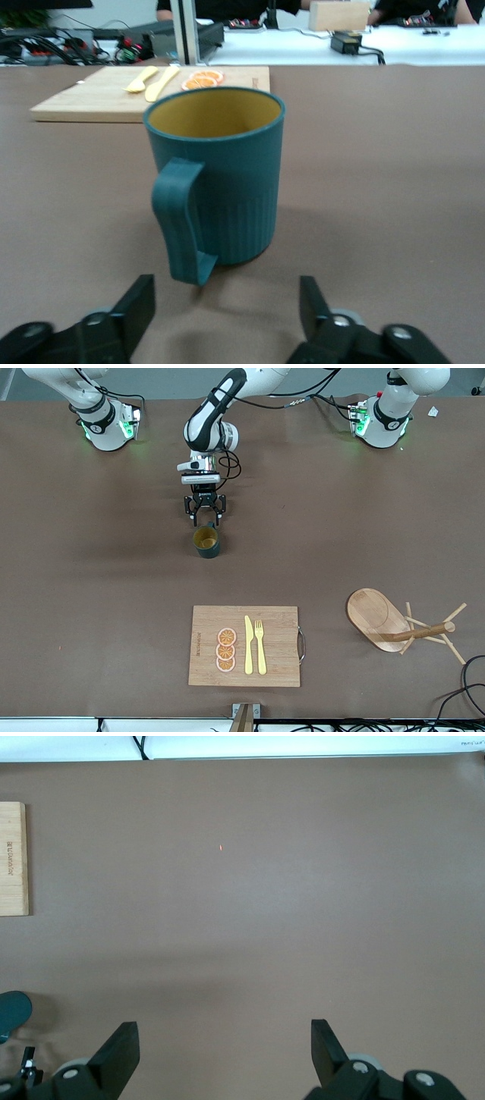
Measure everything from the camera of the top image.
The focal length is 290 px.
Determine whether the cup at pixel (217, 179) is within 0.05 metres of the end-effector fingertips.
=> no
